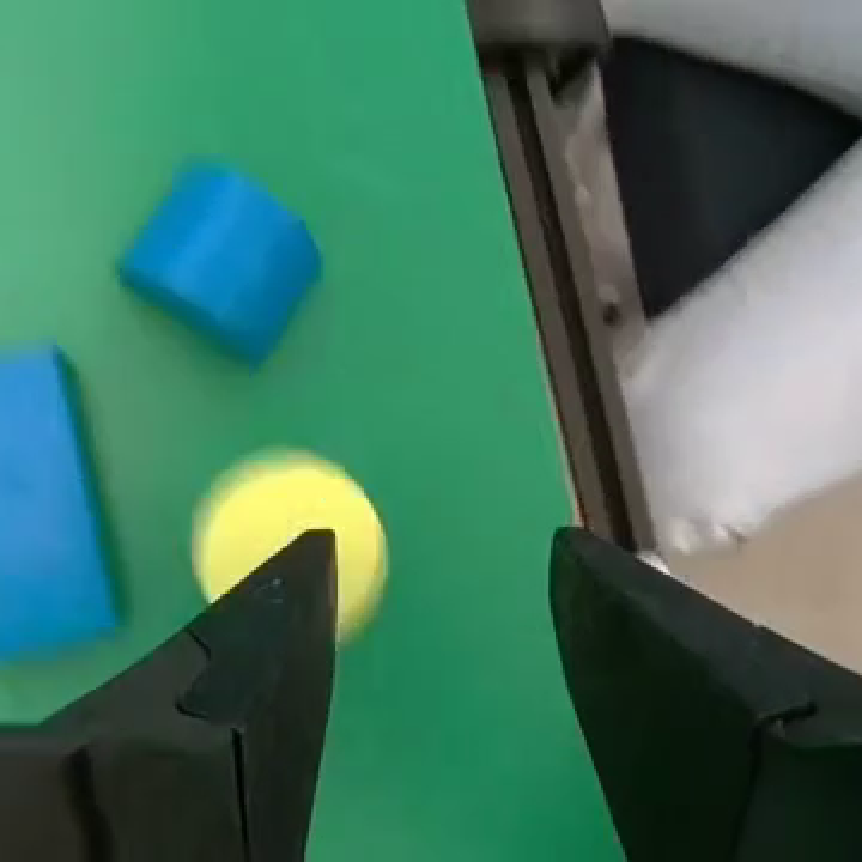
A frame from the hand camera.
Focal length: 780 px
From the lens, the blue cube located at (x=223, y=262) is about 6.2 inches away.
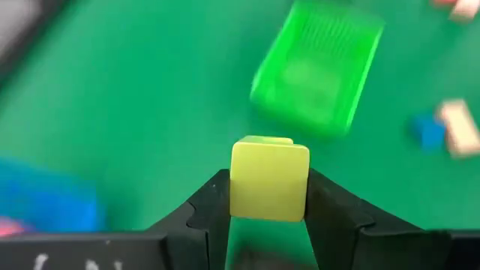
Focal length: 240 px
From the lens, the blue block located at (x=429, y=127) is about 11.6 inches away.
